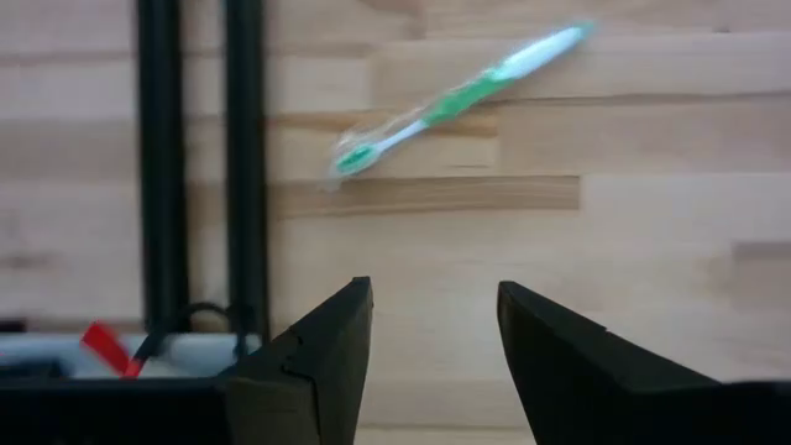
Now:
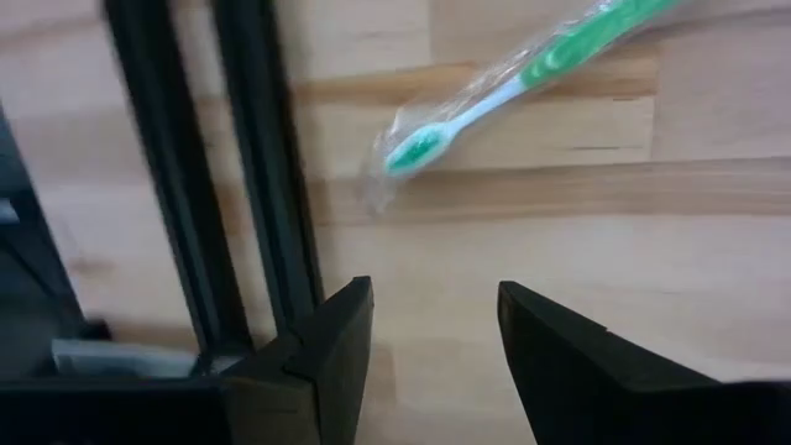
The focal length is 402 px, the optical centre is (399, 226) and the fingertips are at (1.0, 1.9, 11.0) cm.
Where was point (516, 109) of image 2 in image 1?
[416, 140]
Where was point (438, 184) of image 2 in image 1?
[365, 187]
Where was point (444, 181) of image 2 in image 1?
[369, 185]
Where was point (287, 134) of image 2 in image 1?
[261, 145]
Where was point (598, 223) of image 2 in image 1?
[467, 215]
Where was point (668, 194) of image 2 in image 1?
[506, 197]
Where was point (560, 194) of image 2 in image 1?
[443, 196]
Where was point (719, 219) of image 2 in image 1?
[536, 213]
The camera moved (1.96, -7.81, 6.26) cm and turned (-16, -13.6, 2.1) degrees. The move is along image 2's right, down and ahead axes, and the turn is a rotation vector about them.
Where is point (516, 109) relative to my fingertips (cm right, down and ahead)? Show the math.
Match in image 1: (416, 140)
Lens distortion: small
Corrected for the turn = (416, 140) rotated by (16, 13.6, -2.1) degrees = (517, 2)
Disparity in y = 2 - 109 = -107 px
Pixels from centre = 2 - 226 = -224 px
Depth = (focal length × move down - pixels from centre × move ahead) / disparity = (402 × (-7.81) - (-224) × 6.26) / (-107) = (-3139.62 - (-1402.24)) / (-107) = -1737.38 / (-107) = 16.2 cm
Right of the camera = (x - centre x) × depth / focal length = (516 - 399) × 16.2 / 402 = 4.7 cm
Down from the camera = (y - centre y) × depth / focal length = (109 - 226) × 16.2 / 402 = -4.7 cm
From the fingertips = (right, down, depth) - fingertips = (4.7, -4.7, 16.2) - (1.0, 1.9, 11.0) = (3.7, -6.6, 5.2) cm
Between the fingers? no
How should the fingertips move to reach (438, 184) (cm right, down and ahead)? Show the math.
Match in image 1: (365, 187)
Lens distortion: small
Corrected for the turn = (365, 187) rotated by (16, 13.6, -2.1) degrees = (459, 66)
Disparity in y = 66 - 184 = -118 px
Pixels from centre = 66 - 226 = -160 px
Depth = (focal length × move down - pixels from centre × move ahead) / disparity = (402 × (-7.81) - (-160) × 6.26) / (-118) = (-3139.62 - (-1001.6)) / (-118) = -2138.02 / (-118) = 18.1 cm
Right of the camera = (x - centre x) × depth / focal length = (438 - 399) × 18.1 / 402 = 1.8 cm
Down from the camera = (y - centre y) × depth / focal length = (184 - 226) × 18.1 / 402 = -1.9 cm
From the fingertips = (right, down, depth) - fingertips = (1.8, -1.9, 18.1) - (1.0, 1.9, 11.0) = (0.8, -3.8, 7.1) cm
Between the fingers? no
